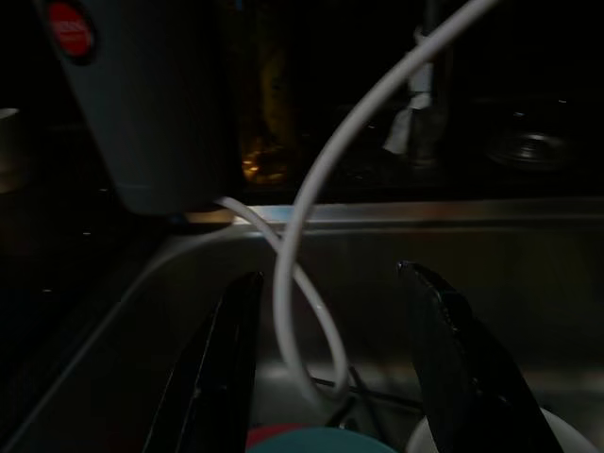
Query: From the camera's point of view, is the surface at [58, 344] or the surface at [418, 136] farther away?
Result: the surface at [418, 136]
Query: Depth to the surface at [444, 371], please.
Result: 7.7 centimeters
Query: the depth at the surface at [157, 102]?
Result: 29.6 centimeters
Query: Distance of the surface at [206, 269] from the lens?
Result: 36.2 centimeters
